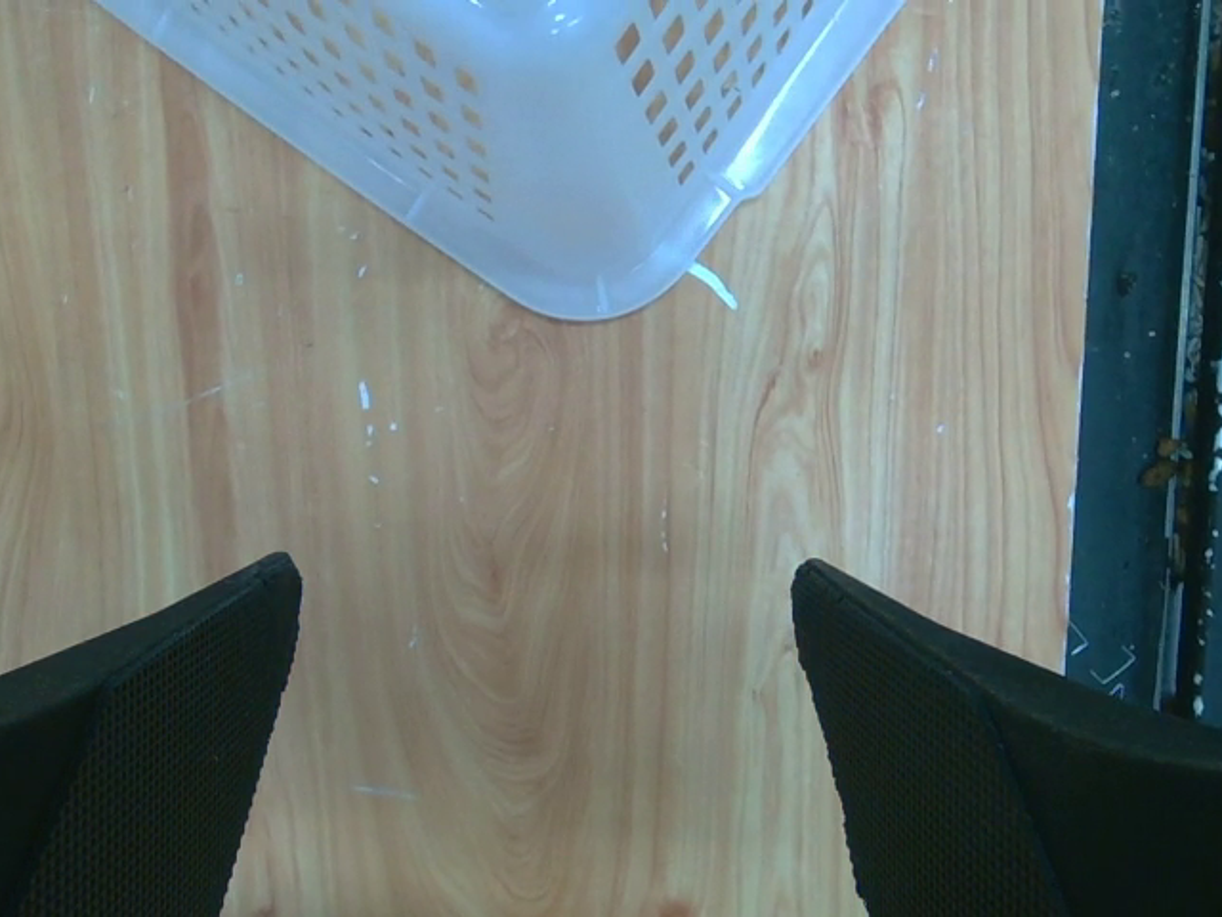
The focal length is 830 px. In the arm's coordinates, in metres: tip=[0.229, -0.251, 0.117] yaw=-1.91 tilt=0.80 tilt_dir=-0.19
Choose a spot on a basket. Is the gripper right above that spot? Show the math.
Basket: pixel (558, 128)
Spot straight below the gripper: (600, 497)
Gap right in the image ≈ -0.003 m
Gap up in the image ≈ 0.084 m
Image right, in the arm's axes = (cos(yaw), sin(yaw)) = (cos(-1.91), sin(-1.91)) = (-0.333, -0.943)
Image up, in the arm's axes = (-sin(yaw), cos(yaw)) = (0.943, -0.333)
Move = gap right × image right + gap up × image up = -0.003 × (-0.333, -0.943) + 0.084 × (0.943, -0.333) = (0.080, -0.025) m
Target = tip + move = (0.229, -0.251) + (0.080, -0.025) = (0.309, -0.276) m
Distance to move = √(0.080² + (-0.025)²) = 0.084 m
Lined up (within 0.02 m)? 0.084 ≥ 0.02, so no
